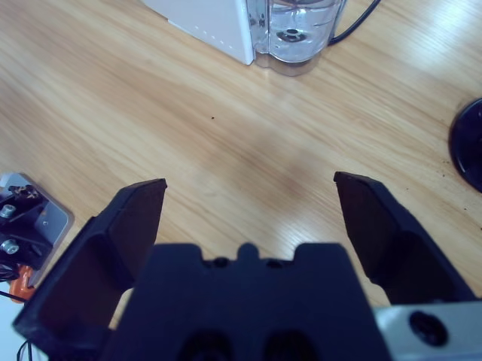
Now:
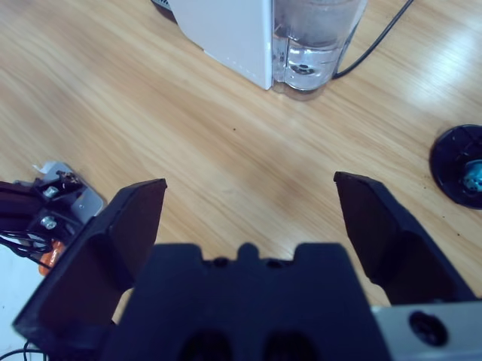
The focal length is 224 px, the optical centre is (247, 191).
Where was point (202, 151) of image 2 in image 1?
[177, 147]
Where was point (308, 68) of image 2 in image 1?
[298, 34]
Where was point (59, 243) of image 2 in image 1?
[27, 267]
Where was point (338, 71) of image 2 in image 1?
[335, 34]
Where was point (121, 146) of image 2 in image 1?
[82, 148]
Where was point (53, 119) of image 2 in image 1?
[5, 122]
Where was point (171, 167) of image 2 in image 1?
[142, 169]
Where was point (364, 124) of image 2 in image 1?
[370, 101]
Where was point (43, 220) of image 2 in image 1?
[3, 245]
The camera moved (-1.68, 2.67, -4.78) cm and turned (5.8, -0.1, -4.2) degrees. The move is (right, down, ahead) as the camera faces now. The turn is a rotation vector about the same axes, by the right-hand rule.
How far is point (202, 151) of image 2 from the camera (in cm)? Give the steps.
In image 1: (177, 147)
Lens distortion: small
With the camera's turn undone = (177, 147) rotated by (-5.8, 0.1, 4.2) degrees = (181, 165)
Disparity in x = 181 - 202 = -21 px
Pixels from centre = 181 - 247 = -66 px
Depth = (focal length × move right - pixels from centre × move ahead) / disparity = (224 × (-1.68) - (-66) × (-4.78)) / (-21) = (-376.32 - 315.48) / (-21) = -691.8 / (-21) = 32.9 cm
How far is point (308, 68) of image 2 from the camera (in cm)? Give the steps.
In image 1: (298, 34)
Lens distortion: small
With the camera's turn undone = (298, 34) rotated by (-5.8, 0.1, 4.2) degrees = (305, 69)
Disparity in x = 305 - 308 = -3 px, too small to triangulate
Depth by eye ≈ 26.1 cm
